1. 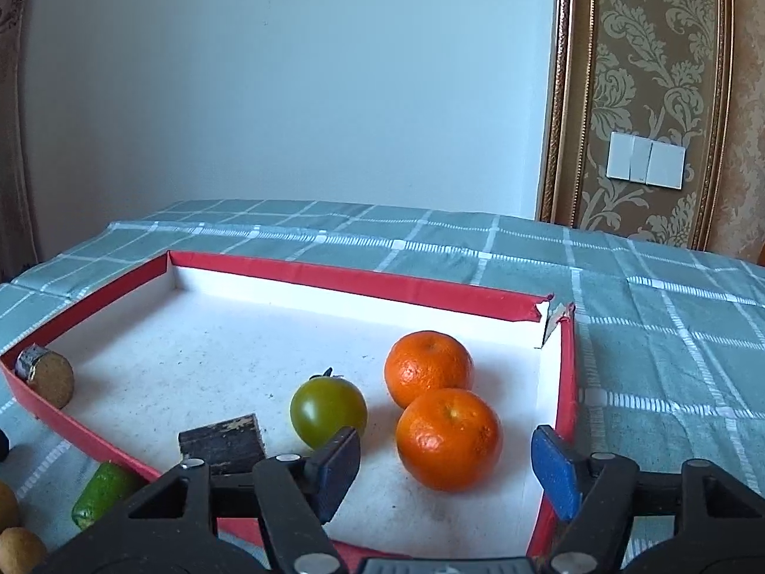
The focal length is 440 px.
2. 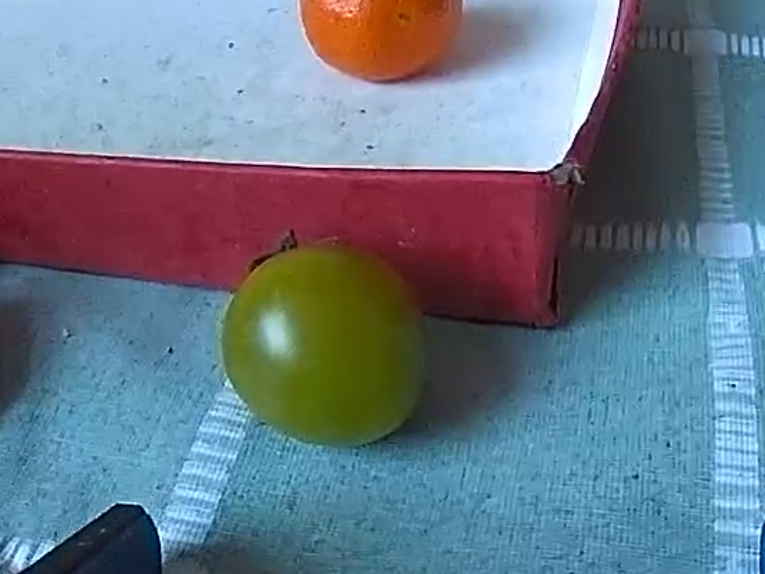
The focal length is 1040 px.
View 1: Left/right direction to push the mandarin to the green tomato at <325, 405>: left.
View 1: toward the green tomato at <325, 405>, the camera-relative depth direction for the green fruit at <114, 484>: farther
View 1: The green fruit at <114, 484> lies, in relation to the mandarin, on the left side of it in the image.
